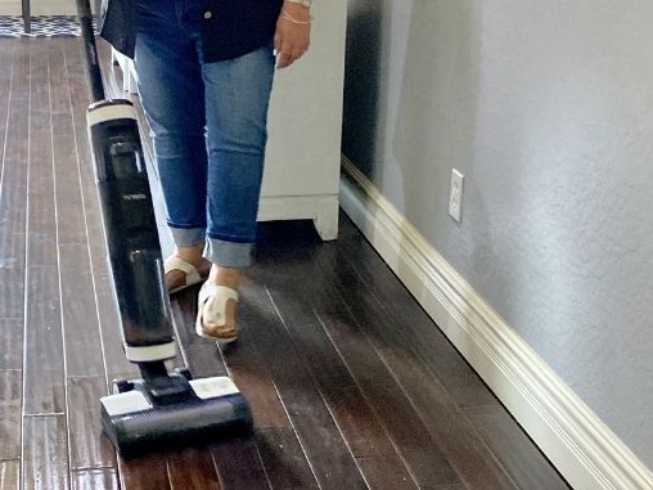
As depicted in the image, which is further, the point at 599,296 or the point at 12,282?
the point at 12,282

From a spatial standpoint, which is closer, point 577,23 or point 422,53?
point 577,23

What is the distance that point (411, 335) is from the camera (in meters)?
2.66

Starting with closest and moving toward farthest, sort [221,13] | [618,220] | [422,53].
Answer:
[618,220], [221,13], [422,53]

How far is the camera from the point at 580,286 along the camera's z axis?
6.81ft

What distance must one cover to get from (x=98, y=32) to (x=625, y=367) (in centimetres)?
136

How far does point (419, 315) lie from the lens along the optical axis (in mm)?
2759

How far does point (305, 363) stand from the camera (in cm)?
249

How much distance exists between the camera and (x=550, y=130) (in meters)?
2.15

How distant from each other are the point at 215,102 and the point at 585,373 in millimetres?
953

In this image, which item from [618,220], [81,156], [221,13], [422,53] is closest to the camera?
[618,220]

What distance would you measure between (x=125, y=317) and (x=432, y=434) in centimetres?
63

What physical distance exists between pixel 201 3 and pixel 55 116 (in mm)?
2240

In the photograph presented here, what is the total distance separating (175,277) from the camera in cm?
275

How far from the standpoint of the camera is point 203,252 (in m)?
2.85

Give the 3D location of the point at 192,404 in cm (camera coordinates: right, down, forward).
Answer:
(-26, 30, 216)

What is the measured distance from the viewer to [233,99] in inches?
96.5

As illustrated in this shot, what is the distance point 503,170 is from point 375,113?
2.70ft

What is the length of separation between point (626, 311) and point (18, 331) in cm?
135

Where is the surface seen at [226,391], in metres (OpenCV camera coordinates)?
(-0.20, 0.29, 2.24)

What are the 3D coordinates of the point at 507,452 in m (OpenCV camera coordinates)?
(0.33, 0.38, 2.19)

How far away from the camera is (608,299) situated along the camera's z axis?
6.51ft

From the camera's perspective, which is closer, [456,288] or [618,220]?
[618,220]
